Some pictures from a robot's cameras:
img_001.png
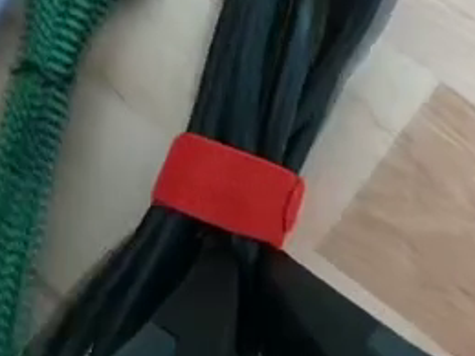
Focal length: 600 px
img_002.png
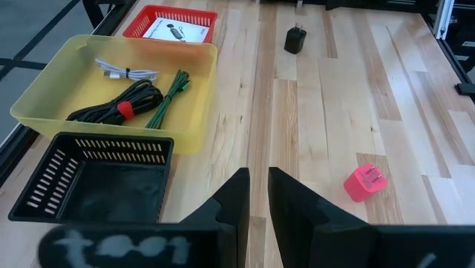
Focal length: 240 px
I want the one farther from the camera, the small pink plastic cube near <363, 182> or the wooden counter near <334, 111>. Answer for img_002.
the wooden counter

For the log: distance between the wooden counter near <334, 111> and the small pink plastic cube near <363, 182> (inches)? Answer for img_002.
6.0 inches

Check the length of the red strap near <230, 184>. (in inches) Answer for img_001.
1.0 inches

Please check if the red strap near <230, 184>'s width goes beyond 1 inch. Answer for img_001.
no

